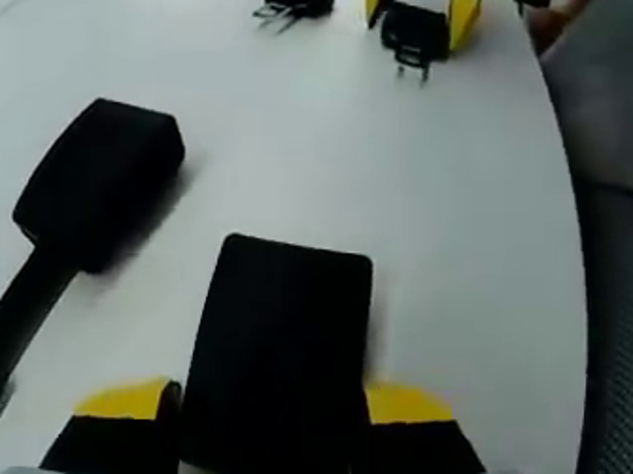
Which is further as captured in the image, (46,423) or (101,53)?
(101,53)

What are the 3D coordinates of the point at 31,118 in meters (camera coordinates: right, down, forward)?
(-0.177, -0.071, 0.195)

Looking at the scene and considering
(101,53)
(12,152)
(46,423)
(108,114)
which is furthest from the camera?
(101,53)

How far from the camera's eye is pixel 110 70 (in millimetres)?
229

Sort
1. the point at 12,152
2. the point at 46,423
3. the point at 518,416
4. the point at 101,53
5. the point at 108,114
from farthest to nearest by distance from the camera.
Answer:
the point at 101,53 > the point at 12,152 > the point at 108,114 > the point at 518,416 > the point at 46,423

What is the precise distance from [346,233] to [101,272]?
0.346ft

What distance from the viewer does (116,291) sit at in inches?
5.65

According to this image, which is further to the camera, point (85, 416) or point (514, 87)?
point (514, 87)

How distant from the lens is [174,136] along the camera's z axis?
165 millimetres

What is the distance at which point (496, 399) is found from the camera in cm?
13.7

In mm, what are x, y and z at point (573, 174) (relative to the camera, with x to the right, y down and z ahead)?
(176, -36, 229)

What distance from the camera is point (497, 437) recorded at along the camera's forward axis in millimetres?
128

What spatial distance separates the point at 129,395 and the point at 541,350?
0.514ft

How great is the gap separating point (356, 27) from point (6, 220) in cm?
28.4

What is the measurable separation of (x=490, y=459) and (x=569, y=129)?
0.236m

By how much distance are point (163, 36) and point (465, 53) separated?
0.797 feet

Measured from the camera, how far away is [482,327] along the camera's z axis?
154 mm

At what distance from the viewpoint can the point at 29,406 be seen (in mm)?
110

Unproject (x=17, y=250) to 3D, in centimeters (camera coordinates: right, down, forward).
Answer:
(-13.4, 1.0, 14.5)

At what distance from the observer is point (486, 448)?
12.5 cm

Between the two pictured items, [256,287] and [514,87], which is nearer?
[256,287]

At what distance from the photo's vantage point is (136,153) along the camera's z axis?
0.148 metres

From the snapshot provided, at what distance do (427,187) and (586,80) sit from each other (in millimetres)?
186
